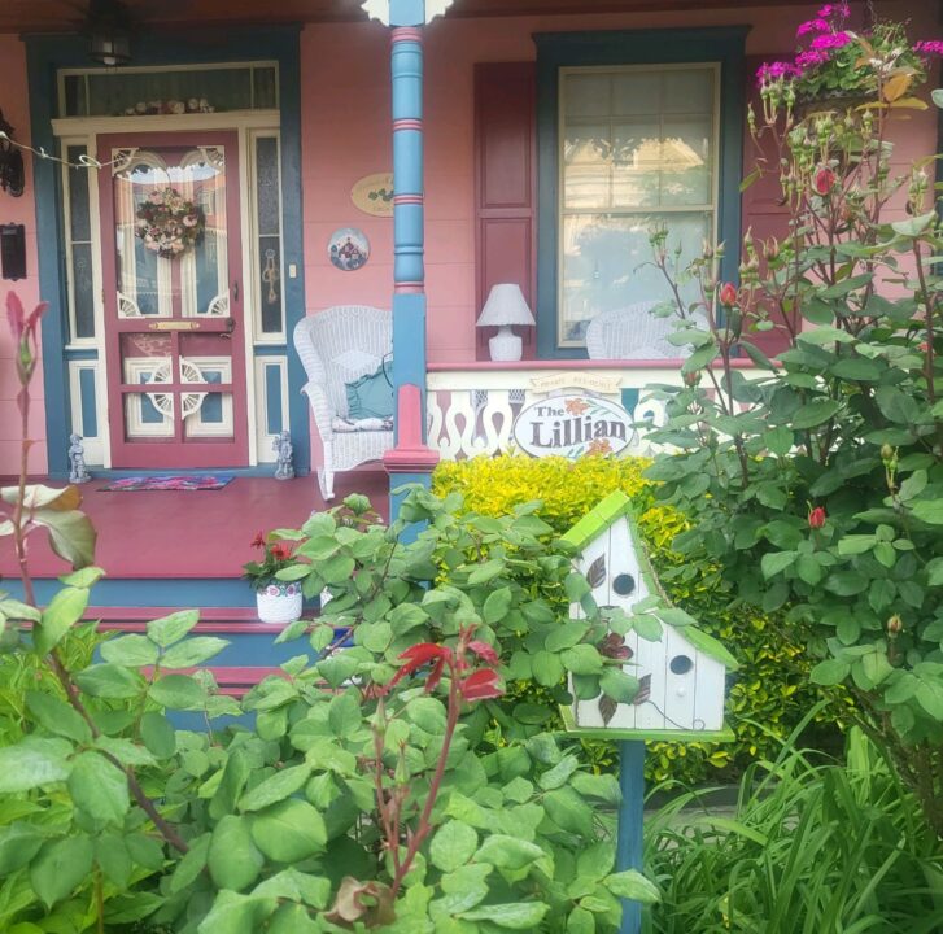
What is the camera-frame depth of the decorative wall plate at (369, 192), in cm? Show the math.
Edges: (376, 173), (376, 217)
Actual size across the view ≈ 26.3 cm
Size in the image = 217 - 173 = 44 px
Focal length ≈ 950 px
Depth = focal length · actual size / size in the image = 950 · 26.3 / 44 = 567.8 cm
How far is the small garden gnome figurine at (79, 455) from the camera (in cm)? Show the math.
Edges: (75, 432), (77, 484)
Actual size across the view ≈ 31.9 cm
Size in the image = √((77 - 75)² + (484 - 432)²) = 52 px
Depth = focal length · actual size / size in the image = 950 · 31.9 / 52 = 582.8 cm
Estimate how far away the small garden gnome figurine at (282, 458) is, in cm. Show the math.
Edges: (282, 430), (284, 480)
Actual size across the view ≈ 30.8 cm
Size in the image = √((284 - 282)² + (480 - 430)²) = 50 px
Depth = focal length · actual size / size in the image = 950 · 30.8 / 50 = 585.2 cm
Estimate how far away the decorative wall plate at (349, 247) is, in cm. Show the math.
Edges: (349, 227), (349, 272)
Actual size across the view ≈ 26.8 cm
Size in the image = 272 - 227 = 45 px
Depth = focal length · actual size / size in the image = 950 · 26.8 / 45 = 565.8 cm
